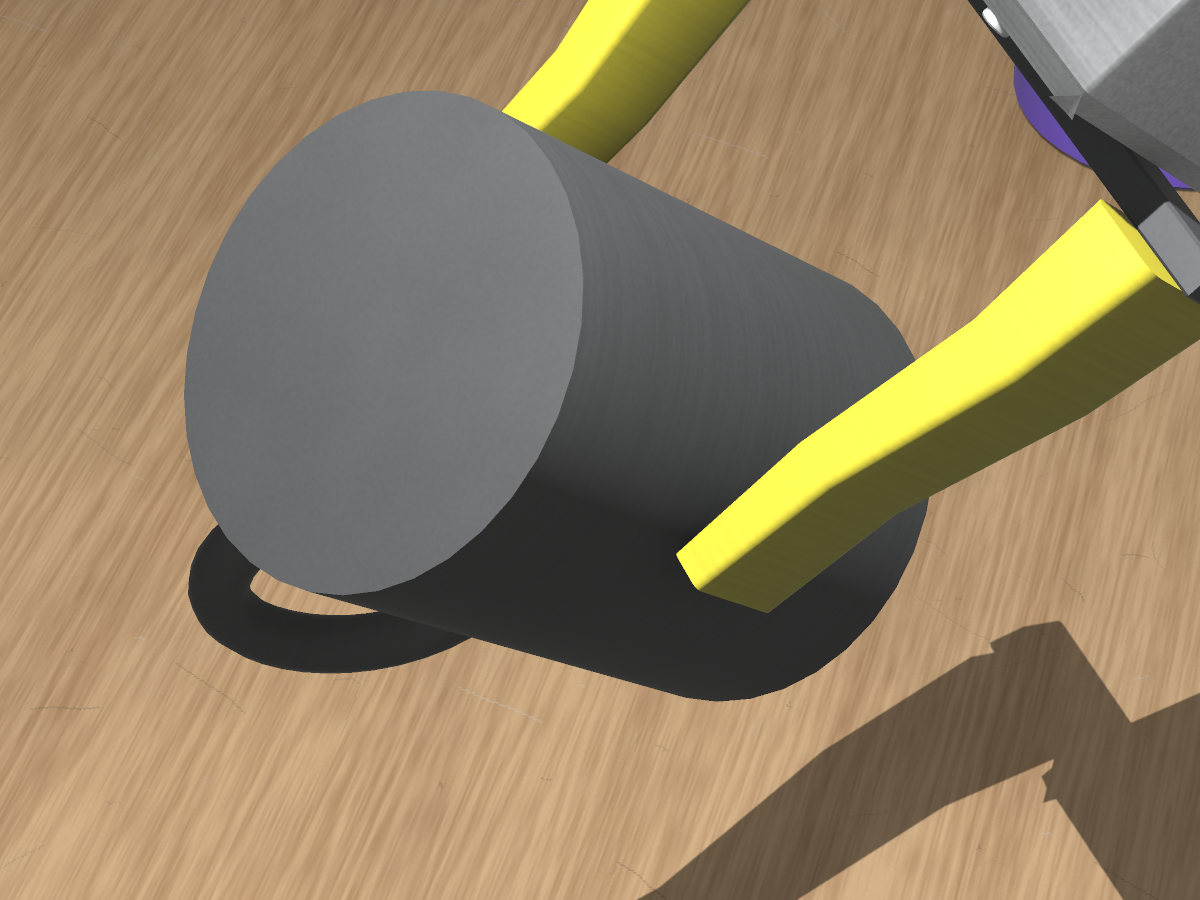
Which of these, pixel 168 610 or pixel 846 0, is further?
pixel 846 0

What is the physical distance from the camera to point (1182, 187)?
3.336ft

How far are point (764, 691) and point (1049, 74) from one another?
13.4 centimetres

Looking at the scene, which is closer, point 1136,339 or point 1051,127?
point 1136,339

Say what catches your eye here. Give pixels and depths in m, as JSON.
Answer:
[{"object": "mug", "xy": [512, 409], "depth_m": 0.440}]

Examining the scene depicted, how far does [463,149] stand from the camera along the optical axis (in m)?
0.46

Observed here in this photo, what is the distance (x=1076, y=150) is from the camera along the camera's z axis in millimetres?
1025

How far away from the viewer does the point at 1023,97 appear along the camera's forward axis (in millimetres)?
1043

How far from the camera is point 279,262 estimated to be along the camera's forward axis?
474 millimetres

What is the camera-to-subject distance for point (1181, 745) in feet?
2.79

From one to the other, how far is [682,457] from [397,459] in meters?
0.04

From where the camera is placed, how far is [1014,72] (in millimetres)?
1055

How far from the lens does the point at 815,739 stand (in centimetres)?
85.2

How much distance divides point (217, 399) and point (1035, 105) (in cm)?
60.3

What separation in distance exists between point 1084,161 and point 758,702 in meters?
0.26

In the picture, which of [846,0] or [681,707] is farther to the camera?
[846,0]

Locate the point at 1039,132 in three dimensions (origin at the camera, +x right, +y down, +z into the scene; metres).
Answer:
(0.145, -0.104, 1.037)

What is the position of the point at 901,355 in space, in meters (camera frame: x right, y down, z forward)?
(0.049, -0.015, 0.513)
